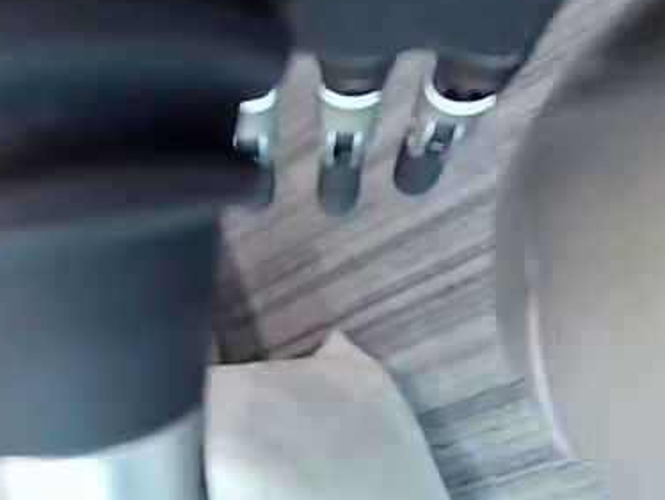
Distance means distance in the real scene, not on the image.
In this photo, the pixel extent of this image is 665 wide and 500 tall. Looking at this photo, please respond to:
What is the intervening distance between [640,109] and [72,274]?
0.068 meters

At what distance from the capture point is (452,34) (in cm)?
7.9

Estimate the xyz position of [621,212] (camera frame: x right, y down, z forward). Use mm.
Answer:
(35, -4, 73)

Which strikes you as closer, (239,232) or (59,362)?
(59,362)

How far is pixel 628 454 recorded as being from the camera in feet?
0.241

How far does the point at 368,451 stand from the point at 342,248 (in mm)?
264

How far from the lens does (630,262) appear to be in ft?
0.234

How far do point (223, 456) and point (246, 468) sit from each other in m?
0.018

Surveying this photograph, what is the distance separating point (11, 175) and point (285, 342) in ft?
1.973

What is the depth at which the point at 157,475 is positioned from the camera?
2.22 inches

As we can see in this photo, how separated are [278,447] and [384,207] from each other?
337 mm

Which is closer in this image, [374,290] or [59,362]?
[59,362]

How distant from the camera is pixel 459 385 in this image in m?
0.560

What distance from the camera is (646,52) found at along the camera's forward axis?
0.313 ft

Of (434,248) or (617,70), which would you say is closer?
(617,70)

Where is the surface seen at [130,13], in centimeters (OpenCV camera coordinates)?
(-1.6, -1.8, 4.3)

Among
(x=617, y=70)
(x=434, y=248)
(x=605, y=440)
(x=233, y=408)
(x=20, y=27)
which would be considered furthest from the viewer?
(x=434, y=248)

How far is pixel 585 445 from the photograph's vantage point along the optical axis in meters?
0.112

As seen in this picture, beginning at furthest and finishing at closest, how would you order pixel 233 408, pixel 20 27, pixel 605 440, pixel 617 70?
pixel 233 408 → pixel 617 70 → pixel 605 440 → pixel 20 27

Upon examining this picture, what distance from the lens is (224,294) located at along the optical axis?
0.671 metres

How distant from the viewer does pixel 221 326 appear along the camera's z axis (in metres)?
0.666

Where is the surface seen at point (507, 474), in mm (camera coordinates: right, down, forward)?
(174, 222, 532)

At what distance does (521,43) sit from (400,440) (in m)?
0.429
